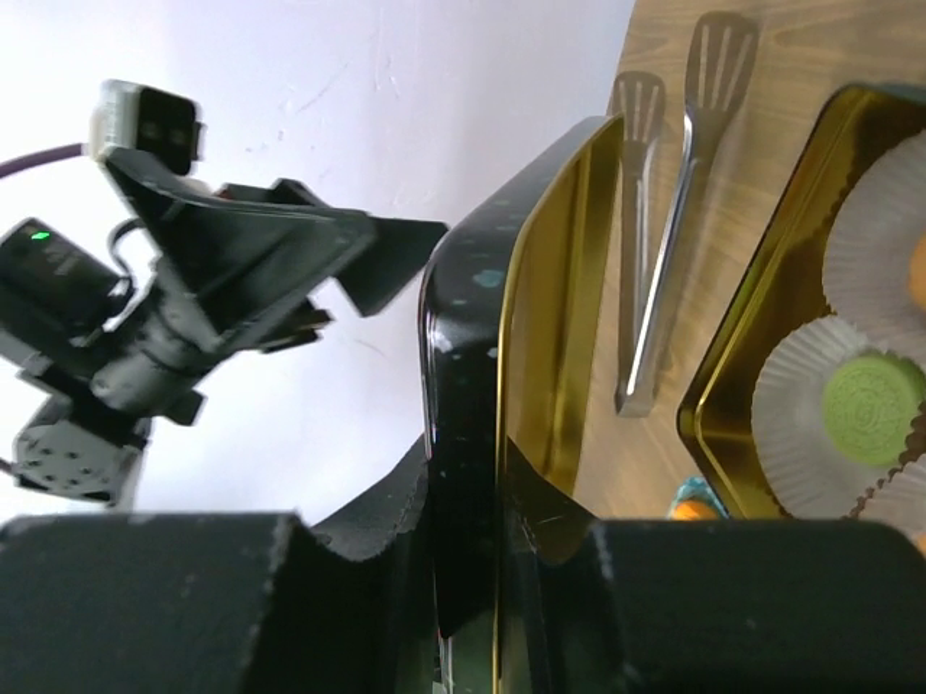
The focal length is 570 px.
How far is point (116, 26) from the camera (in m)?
0.548
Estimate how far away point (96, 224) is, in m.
0.617
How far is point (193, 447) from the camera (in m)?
0.854
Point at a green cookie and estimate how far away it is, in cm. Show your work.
Location: (868, 399)
Edge pixels: (846, 457), (891, 354)
Span in the image = sqrt((891 - 846)**2 + (457 - 354)**2) = 112 px
Actual span ~ 4.4 cm
Distance from the camera = focal length * actual span / span in the image = 570 * 4.4 / 112 = 22.4 cm
